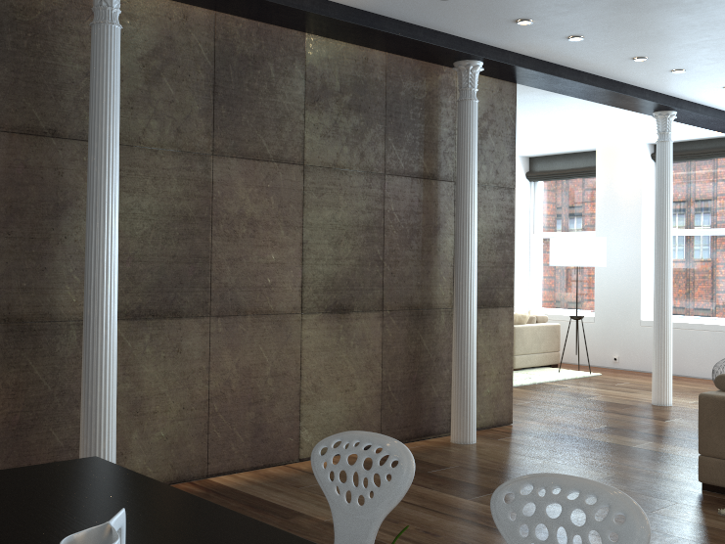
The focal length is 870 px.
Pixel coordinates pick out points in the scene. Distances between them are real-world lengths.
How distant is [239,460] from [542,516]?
374 centimetres

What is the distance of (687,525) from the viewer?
4563mm

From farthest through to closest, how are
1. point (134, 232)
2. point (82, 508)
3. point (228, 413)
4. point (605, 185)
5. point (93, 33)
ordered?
1. point (605, 185)
2. point (228, 413)
3. point (134, 232)
4. point (93, 33)
5. point (82, 508)

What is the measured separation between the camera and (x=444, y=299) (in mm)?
6814

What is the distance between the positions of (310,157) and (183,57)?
3.67ft

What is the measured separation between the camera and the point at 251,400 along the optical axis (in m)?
5.61

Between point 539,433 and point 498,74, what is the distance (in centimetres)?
292

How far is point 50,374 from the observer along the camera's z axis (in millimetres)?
4713

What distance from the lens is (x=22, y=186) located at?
15.1 feet

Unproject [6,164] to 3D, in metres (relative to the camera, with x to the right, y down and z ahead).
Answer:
(-1.87, -0.56, 4.53)

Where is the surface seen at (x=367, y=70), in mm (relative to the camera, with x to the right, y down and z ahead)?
(35, -1452, 6231)

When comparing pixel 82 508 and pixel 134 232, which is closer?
pixel 82 508

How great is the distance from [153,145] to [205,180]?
41 centimetres

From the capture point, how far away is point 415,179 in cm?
658

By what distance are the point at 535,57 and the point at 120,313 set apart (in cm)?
383

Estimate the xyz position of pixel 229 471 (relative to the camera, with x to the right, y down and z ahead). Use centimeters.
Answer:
(-84, 125, 550)

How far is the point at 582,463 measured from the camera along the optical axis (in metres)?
5.98

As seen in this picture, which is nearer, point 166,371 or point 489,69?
point 166,371

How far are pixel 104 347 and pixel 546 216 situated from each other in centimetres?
935

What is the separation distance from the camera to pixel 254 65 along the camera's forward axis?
557cm

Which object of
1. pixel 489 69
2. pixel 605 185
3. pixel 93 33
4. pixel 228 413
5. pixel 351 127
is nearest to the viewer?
pixel 93 33

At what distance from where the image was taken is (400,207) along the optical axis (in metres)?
6.48

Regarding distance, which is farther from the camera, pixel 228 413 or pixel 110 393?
pixel 228 413
